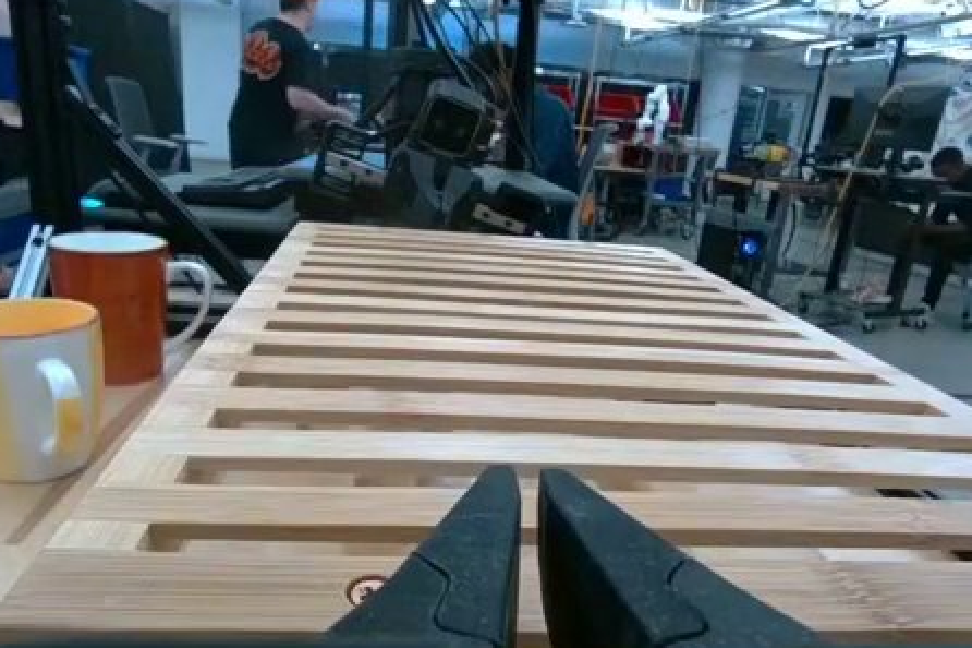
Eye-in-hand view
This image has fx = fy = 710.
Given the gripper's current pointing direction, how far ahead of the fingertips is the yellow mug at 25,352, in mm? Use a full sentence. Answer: Along where the gripper points, the separation between its tips and the yellow mug at 25,352 is 300 millimetres.
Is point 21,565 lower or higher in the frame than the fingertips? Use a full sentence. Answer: Point 21,565 is lower in the frame.
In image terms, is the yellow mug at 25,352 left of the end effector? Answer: Yes.
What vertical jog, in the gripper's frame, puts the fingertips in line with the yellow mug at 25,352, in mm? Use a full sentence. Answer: For the arm to point straight at the yellow mug at 25,352, its up/down shift in the gripper's own frame is 78 millimetres down.
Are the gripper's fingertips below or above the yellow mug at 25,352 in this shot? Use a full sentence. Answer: In the shot, the gripper's fingertips are below the yellow mug at 25,352.
